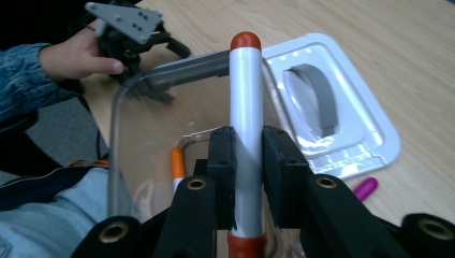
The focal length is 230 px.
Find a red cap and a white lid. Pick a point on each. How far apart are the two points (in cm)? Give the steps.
Red cap: pixel (245, 41), depth ≈ 10.6 cm
White lid: pixel (345, 102), depth ≈ 33.2 cm
Gap across the image ≈ 16.0 cm
Depth gap = 33.2 − 10.6 = 22.6 cm
Straight-line distance = √(gap across the image² + depth gap²) = √(16.0² + 22.6²) = 27.7 cm
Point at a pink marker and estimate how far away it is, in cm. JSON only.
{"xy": [366, 188], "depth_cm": 27.5}
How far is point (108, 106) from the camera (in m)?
0.398
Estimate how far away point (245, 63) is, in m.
0.103
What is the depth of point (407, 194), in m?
0.280
